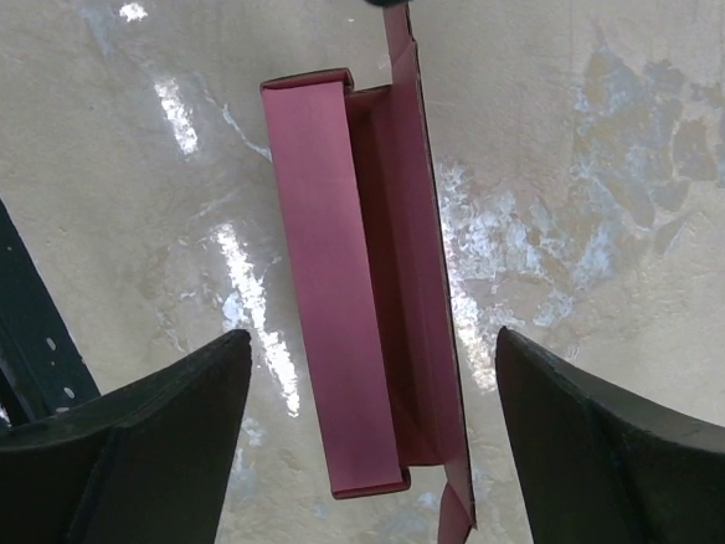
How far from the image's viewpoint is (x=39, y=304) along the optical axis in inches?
8.92

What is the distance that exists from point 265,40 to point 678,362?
245mm

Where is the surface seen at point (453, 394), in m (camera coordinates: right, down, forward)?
(0.024, 0.033, 0.130)

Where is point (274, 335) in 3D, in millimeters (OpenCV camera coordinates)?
(-40, 30, 226)

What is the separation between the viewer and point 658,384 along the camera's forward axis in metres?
0.237

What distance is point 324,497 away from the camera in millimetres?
239

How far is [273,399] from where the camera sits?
0.231m

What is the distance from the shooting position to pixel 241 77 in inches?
8.23

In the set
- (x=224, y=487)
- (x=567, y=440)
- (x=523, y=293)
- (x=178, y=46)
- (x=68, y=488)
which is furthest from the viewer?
(x=523, y=293)

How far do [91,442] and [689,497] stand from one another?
0.252ft

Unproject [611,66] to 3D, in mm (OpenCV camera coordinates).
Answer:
(110, -91, 213)

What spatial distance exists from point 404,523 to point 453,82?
0.697 ft

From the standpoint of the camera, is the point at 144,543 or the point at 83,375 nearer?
the point at 144,543

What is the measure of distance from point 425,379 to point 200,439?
7.1cm

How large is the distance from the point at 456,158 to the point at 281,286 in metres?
0.097

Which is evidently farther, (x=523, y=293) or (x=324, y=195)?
(x=523, y=293)

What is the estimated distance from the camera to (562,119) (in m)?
0.216

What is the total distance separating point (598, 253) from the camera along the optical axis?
22.6cm

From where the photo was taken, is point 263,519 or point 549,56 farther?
point 263,519

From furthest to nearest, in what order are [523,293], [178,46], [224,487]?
[523,293] → [178,46] → [224,487]

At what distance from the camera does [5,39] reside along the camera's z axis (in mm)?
204

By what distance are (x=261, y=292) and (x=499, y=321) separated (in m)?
0.112

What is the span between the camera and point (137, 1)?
203 mm
